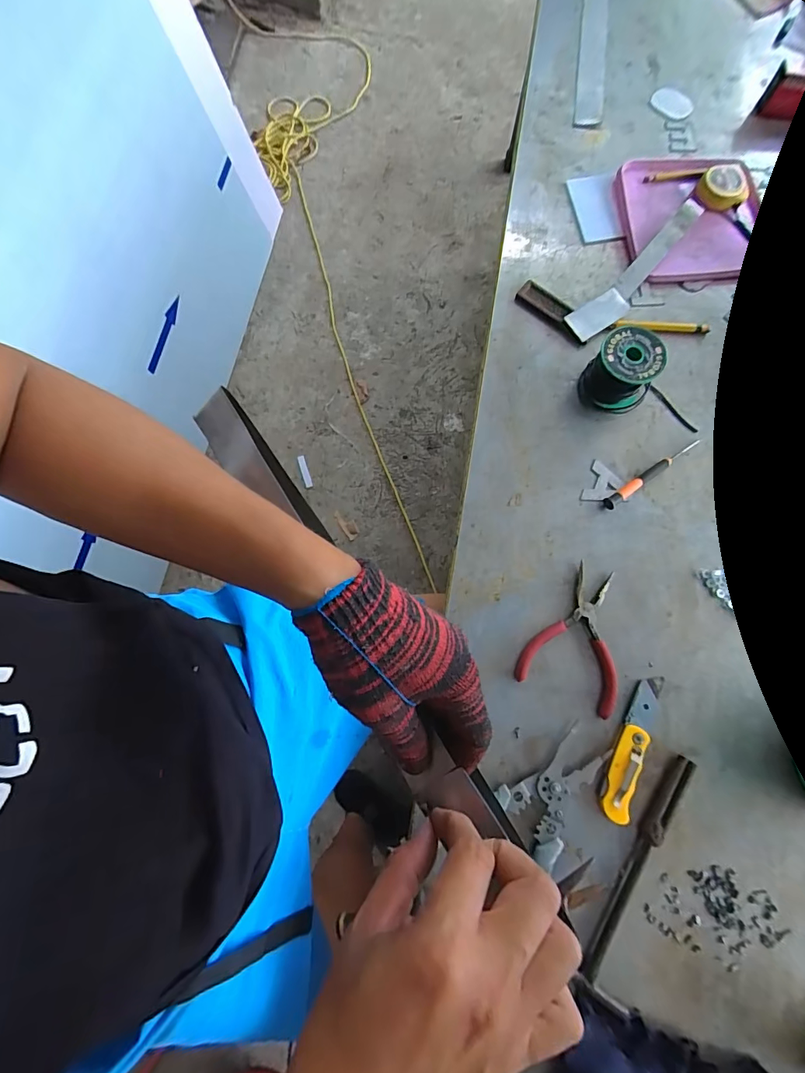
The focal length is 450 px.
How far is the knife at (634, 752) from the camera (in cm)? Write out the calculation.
Edge pixels: (648, 678), (611, 822)
Physical size across the line of sight ≈ 14.9 cm
Size in pixels = √((648 - 611)² + (822 - 678)²) = 149 px
Depth = focal length · physical size / size in pixels = 450 · 14.9 / 149 = 45.0 cm
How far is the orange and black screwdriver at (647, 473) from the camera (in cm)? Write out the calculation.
Edge pixels: (603, 508), (697, 440)
Physical size across the line of sight ≈ 13.4 cm
Size in pixels = √((697 - 603)² + (508 - 440)²) = 116 px
Depth = focal length · physical size / size in pixels = 450 · 13.4 / 116 = 52.0 cm
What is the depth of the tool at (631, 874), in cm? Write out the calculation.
Edge pixels: (684, 757), (585, 976)
Physical size across the line of sight ≈ 22.9 cm
Size in pixels = √((684 - 585)² + (976 - 757)²) = 240 px
Depth = focal length · physical size / size in pixels = 450 · 22.9 / 240 = 42.9 cm
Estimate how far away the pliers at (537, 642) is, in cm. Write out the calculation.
Edge pixels: (608, 575), (607, 720)
Physical size across the line of sight ≈ 15.3 cm
Size in pixels = √((608 - 607)² + (720 - 575)²) = 145 px
Depth = focal length · physical size / size in pixels = 450 · 15.3 / 145 = 47.5 cm
